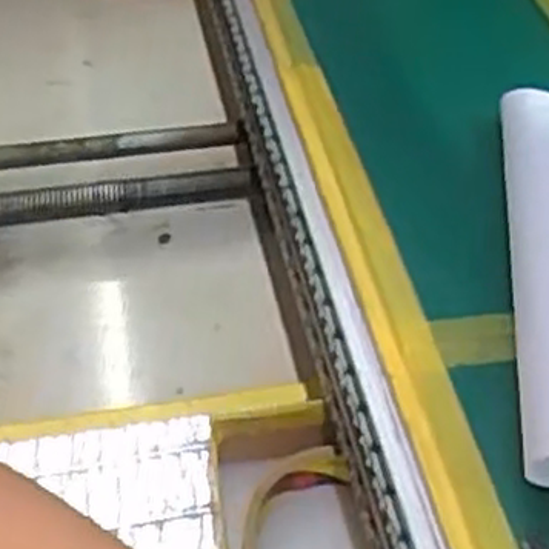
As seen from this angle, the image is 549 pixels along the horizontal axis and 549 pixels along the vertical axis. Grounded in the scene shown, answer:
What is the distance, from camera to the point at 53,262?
611 mm

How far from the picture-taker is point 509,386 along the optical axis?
418 millimetres

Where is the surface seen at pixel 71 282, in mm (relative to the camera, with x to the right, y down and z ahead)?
(-118, 4, 606)

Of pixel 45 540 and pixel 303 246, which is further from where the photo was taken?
pixel 303 246

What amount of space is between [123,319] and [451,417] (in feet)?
0.827

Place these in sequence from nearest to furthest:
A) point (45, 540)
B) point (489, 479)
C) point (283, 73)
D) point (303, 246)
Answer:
point (45, 540) → point (489, 479) → point (303, 246) → point (283, 73)

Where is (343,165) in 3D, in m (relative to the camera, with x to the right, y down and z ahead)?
(0.033, -0.052, 0.489)

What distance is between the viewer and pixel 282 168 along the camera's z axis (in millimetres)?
523

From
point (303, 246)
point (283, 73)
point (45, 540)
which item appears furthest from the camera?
point (283, 73)

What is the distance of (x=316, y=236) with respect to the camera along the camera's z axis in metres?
0.483

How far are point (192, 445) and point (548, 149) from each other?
0.730ft

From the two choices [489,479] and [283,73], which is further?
[283,73]

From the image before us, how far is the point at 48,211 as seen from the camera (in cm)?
59.5

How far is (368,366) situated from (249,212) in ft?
0.726

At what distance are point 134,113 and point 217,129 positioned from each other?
3.81 inches

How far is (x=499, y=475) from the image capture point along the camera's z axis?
38.4 centimetres

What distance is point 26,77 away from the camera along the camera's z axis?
0.733 meters

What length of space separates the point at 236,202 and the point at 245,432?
7.29 inches

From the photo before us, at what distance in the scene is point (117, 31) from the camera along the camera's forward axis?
776mm

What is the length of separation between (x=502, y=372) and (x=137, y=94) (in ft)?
1.279

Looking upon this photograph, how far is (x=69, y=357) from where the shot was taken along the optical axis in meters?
0.592

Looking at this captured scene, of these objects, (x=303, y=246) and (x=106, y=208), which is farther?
(x=106, y=208)

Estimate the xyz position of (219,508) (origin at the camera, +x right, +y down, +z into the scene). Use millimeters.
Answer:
(-26, 110, 504)
